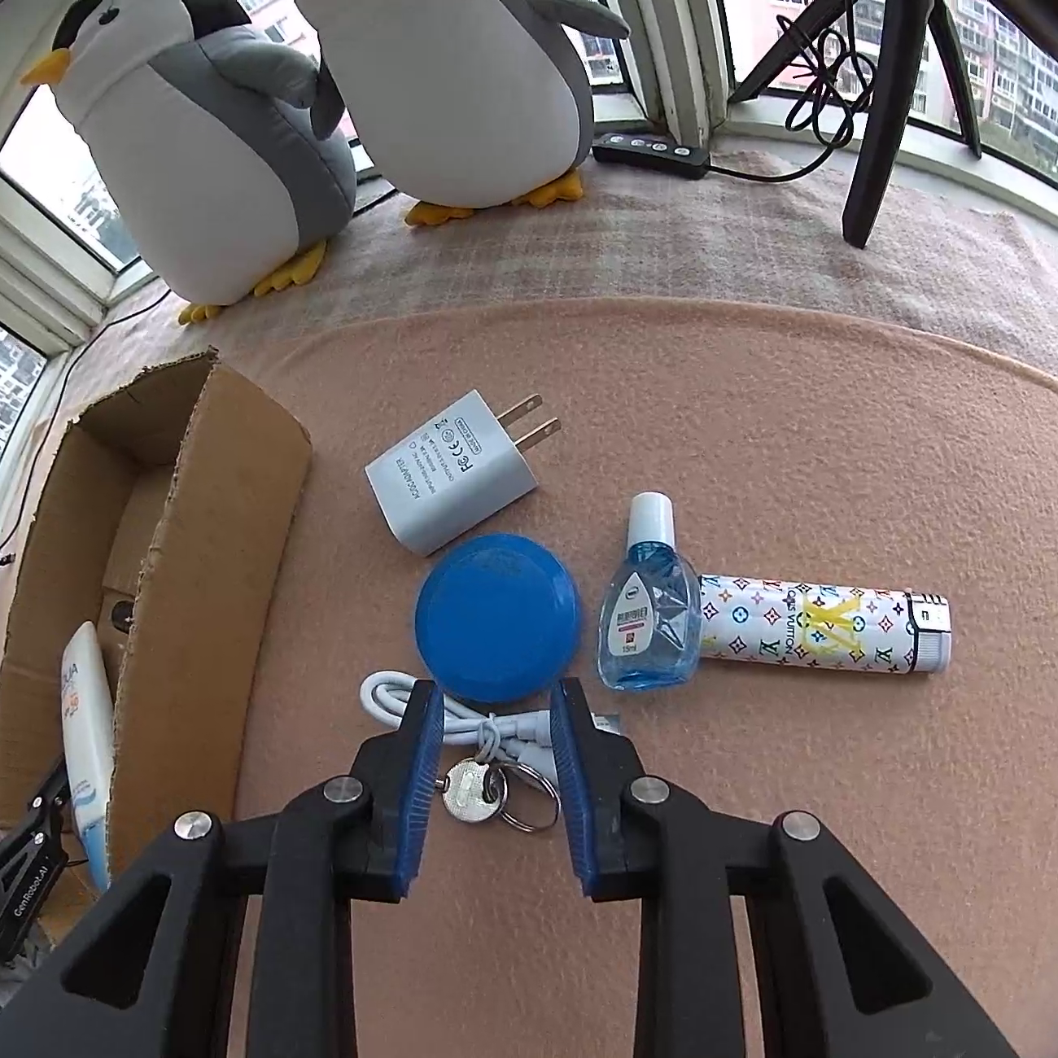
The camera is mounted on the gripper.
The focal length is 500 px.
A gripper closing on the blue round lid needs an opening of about 4.9 cm.
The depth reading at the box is 23.6 cm.
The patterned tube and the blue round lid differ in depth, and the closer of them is the patterned tube.
